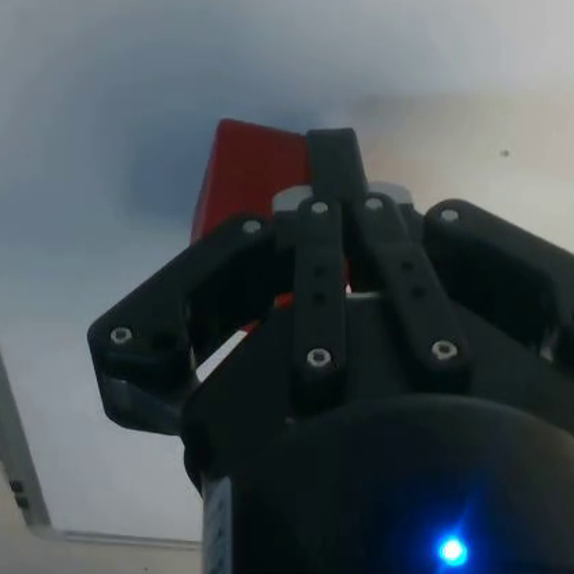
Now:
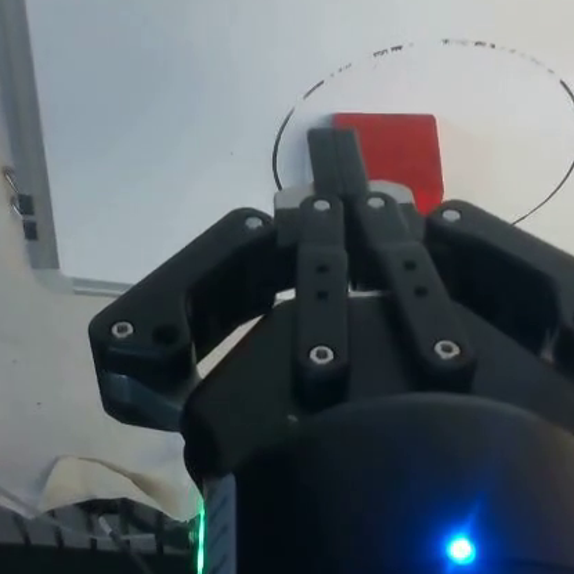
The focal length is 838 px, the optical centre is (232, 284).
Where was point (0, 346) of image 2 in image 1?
[4, 569]
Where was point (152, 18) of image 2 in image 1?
hidden
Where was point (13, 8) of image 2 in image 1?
out of view
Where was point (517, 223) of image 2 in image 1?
hidden
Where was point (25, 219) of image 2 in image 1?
[16, 496]
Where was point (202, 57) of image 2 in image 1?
hidden
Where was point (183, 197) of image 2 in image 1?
[158, 482]
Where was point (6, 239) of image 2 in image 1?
[2, 500]
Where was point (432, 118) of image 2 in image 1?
hidden
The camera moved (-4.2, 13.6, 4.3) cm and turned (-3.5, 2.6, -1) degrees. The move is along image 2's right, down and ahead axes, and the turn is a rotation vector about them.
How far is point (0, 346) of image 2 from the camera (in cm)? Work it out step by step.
In image 1: (4, 569)
Lens distortion: small
Without the rotation = (4, 569) rotated by (3.5, -2.6, 1) degrees = (-37, 512)
Shift in y = 512 − 346 = 166 px
Pixels from centre = 512 − 284 = 228 px
Depth = (focal length × move down − pixels from centre × move ahead) / shift = (838 × 13.6 − 228 × 4.3) / 166 = (11396.8 − 980.4) / 166 = 10416.4 / 166 = 62.7 cm
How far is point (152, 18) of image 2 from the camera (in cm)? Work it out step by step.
In image 1: hidden, so can't triangulate
Estimated depth ≈ 37.1 cm
